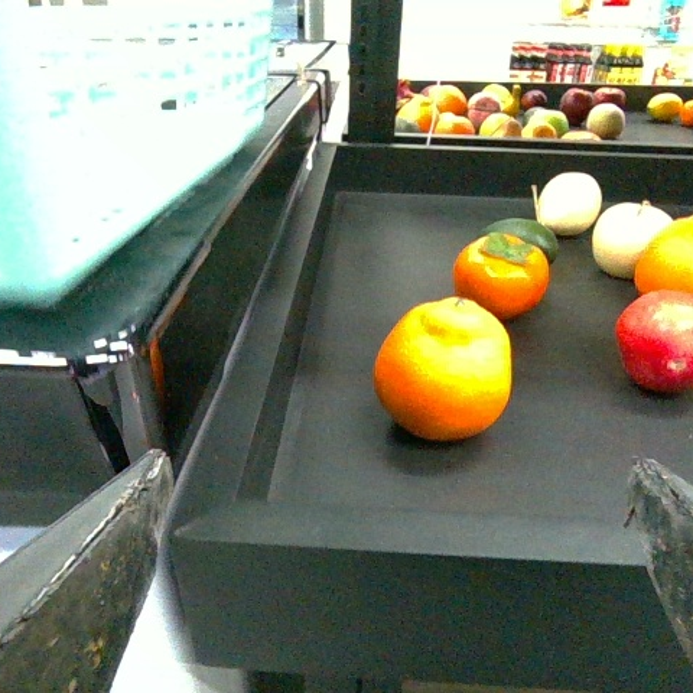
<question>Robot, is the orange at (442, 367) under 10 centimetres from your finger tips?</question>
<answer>No.</answer>
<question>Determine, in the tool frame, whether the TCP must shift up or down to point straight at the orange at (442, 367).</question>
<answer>Down.</answer>
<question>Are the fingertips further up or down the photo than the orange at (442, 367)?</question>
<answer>Down.</answer>
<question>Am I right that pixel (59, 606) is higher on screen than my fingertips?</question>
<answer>No.</answer>
